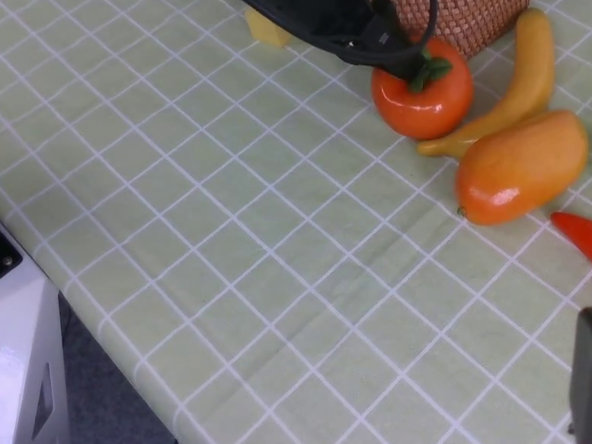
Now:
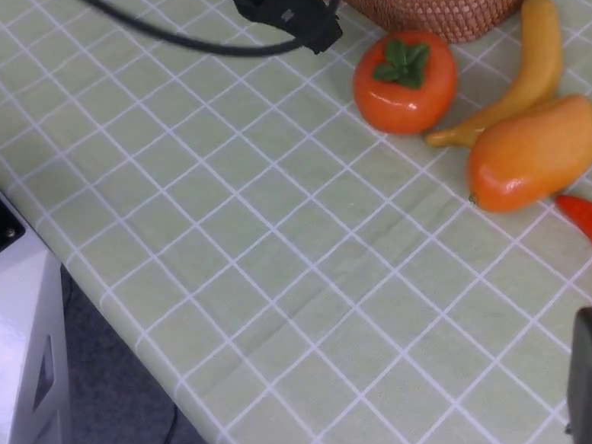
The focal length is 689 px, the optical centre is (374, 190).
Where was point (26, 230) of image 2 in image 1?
[23, 258]
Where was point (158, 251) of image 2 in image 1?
[156, 277]
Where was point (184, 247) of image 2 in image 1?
[181, 271]
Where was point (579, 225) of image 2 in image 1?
[574, 241]
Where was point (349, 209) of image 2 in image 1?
[345, 231]
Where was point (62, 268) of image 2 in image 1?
[60, 295]
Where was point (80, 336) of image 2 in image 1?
[79, 361]
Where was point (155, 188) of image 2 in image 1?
[152, 213]
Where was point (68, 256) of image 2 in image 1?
[66, 283]
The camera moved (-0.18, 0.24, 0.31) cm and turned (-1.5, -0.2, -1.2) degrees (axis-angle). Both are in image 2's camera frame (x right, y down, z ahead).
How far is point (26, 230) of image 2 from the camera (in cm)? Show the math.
Same point in image 1: (23, 258)
Lens distortion: small
With the camera's turn undone = (23, 258) rotated by (1.5, 0.2, 1.2) degrees = (26, 232)
Shift in y = 232 - 230 = 2 px, too small to triangulate
Depth by eye ≈ 57.2 cm
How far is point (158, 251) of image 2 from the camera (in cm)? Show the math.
Same point in image 1: (156, 277)
Lens distortion: small
With the camera's turn undone = (156, 277) rotated by (1.5, 0.2, 1.2) degrees = (158, 254)
Shift in y = 254 - 251 = 3 px, too small to triangulate
Depth by eye ≈ 54.1 cm
